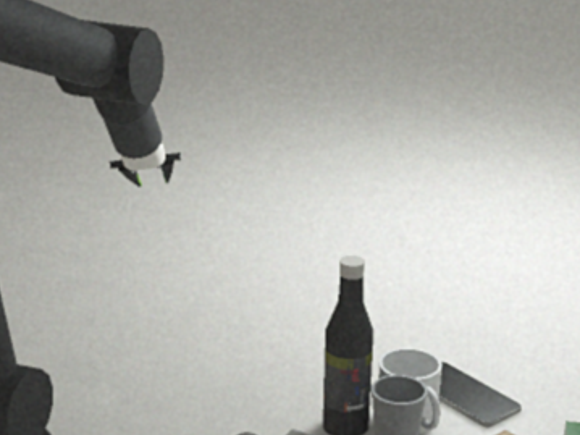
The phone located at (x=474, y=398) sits 4.4 feet from the camera.
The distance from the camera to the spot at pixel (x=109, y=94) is 4.2 feet.
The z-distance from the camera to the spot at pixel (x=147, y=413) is 4.3 feet.
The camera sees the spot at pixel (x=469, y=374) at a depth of 4.6 feet.
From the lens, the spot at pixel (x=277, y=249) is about 5.9 feet away.
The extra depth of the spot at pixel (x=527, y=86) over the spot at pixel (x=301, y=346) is 4.6 feet.
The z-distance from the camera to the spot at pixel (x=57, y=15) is 3.8 feet.
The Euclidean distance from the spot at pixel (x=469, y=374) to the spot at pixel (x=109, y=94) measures 2.0 feet.
